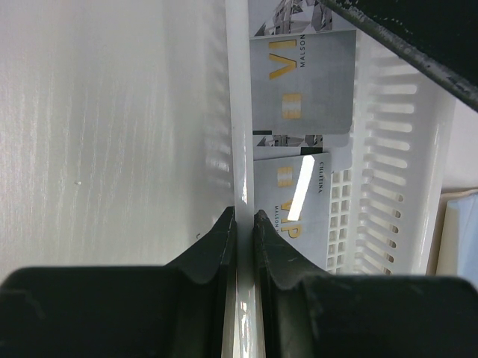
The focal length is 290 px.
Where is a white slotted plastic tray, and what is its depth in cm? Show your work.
Pixel: (384, 199)
Opposite edges: (352, 153), (443, 169)
Size in the image = sqrt((443 - 352)^2 + (169 - 153)^2) = 92 px
Actual size ≈ 5.3 cm
Distance from the camera = focal length * actual size / size in the image = 290 * 5.3 / 92 = 16.7 cm
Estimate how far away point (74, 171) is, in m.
0.127
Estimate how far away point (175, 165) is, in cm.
14.3
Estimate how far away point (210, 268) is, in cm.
7.5
